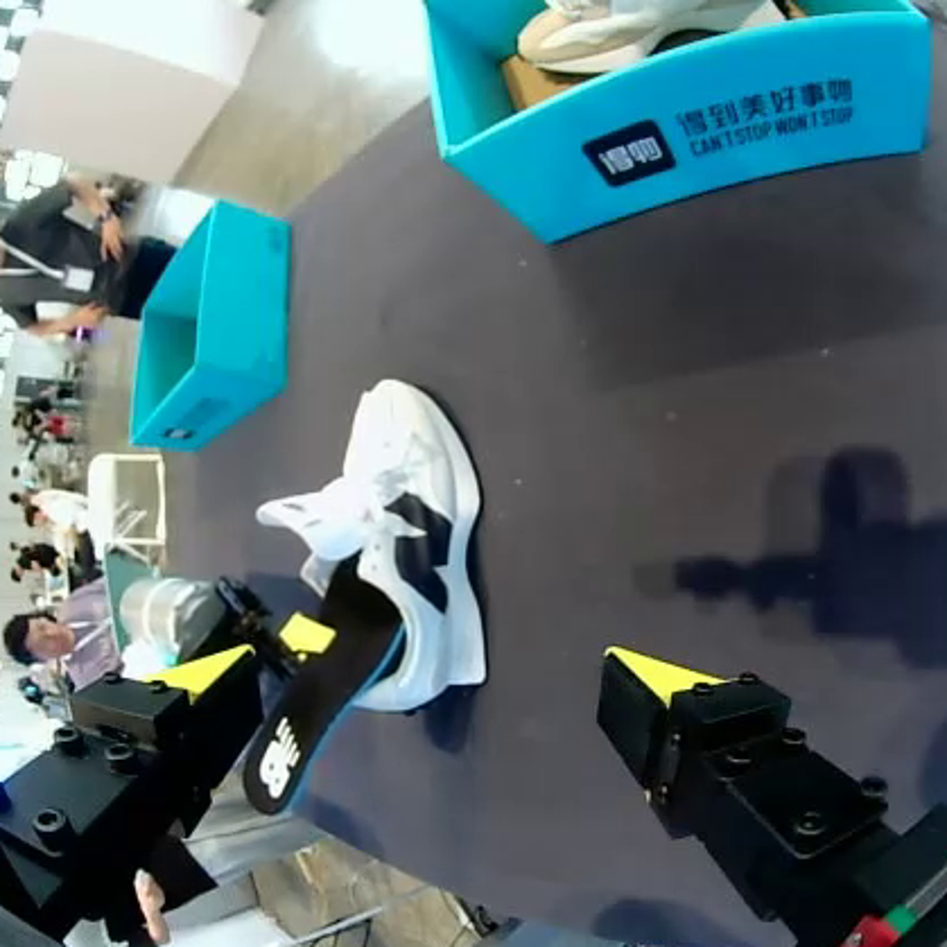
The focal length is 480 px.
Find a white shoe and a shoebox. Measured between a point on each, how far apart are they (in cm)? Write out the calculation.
White shoe: pixel (403, 505), depth ≈ 37.9 cm
Shoebox: pixel (215, 310), depth ≈ 55.4 cm
Offset in the image plane ≈ 35.9 cm
Depth offset = 55.4 - 37.9 = 17.5 cm
Distance = √(offset in the image plane² + depth offset²) = √(35.9² + 17.5²) = 39.9 cm
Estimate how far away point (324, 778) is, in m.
0.548
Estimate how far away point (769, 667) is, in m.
0.240
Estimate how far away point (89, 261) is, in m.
1.233
